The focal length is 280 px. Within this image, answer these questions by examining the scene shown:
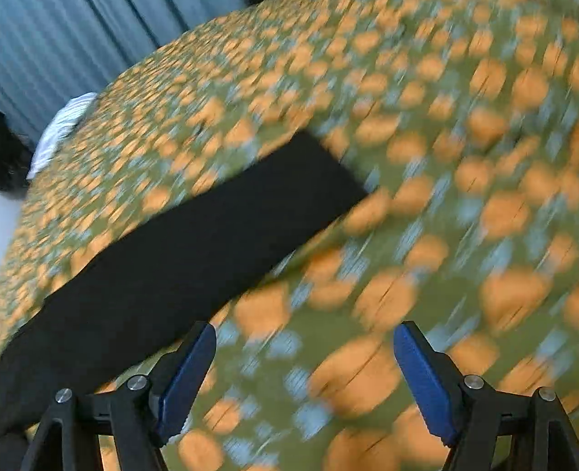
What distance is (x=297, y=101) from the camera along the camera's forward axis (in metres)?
0.375

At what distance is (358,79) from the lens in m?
0.358

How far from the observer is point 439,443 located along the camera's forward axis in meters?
0.114

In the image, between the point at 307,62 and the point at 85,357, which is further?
the point at 307,62

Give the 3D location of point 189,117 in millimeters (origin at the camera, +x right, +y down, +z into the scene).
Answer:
(-199, -235, 499)

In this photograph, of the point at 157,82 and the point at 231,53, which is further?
the point at 157,82

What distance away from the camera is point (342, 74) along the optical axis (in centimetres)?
38.1

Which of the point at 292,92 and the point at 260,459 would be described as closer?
the point at 260,459

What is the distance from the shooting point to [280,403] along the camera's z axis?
0.558 feet

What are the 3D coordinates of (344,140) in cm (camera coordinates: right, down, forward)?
(5.7, -10.0, 27.9)

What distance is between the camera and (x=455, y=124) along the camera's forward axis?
24.7cm

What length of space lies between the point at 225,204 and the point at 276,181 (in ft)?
0.200

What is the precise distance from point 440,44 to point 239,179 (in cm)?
35.1

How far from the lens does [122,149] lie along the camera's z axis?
563 millimetres

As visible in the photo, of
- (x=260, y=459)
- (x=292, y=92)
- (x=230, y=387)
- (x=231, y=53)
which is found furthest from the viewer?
(x=231, y=53)

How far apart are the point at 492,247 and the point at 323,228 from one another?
138 millimetres

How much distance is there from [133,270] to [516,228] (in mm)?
390

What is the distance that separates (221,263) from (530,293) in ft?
0.848

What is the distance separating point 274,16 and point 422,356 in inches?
41.30

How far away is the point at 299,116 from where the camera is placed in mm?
344

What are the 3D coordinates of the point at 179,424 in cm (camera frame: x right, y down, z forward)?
(-3.4, 5.6, 6.6)

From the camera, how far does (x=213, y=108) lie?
47.3 centimetres

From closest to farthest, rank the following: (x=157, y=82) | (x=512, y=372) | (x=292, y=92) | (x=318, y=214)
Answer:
(x=512, y=372)
(x=318, y=214)
(x=292, y=92)
(x=157, y=82)
